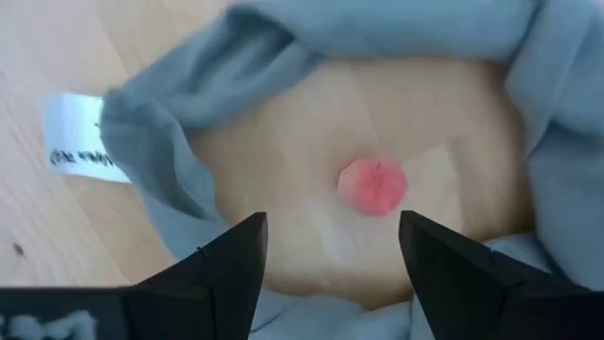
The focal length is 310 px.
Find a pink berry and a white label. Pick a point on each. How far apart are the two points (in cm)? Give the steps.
Pink berry: at (373, 186), depth ≈ 14.0 cm
White label: at (80, 151), depth ≈ 13.4 cm
Difference in the image plane ≈ 13.1 cm
Depth difference = 14.0 - 13.4 = 0.6 cm
Distance = √(difference in the image plane² + depth difference²) = √(13.1² + 0.6²) = 13.1 cm
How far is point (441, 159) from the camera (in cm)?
16.1
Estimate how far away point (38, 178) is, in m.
0.137
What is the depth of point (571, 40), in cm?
12.2
